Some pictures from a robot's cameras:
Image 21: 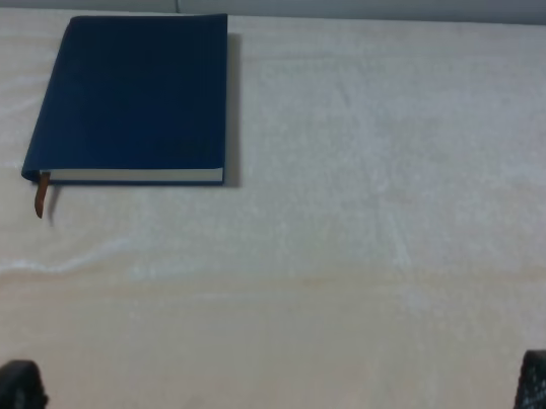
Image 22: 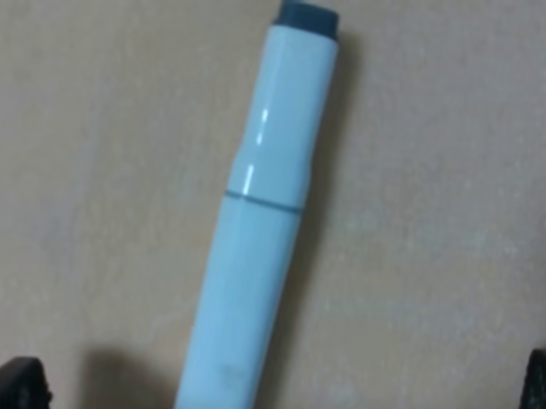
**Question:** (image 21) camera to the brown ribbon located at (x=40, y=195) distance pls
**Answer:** 18.5 in

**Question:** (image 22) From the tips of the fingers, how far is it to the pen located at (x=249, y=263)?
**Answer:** 1.1 in

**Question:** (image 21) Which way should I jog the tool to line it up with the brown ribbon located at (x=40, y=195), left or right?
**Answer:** left

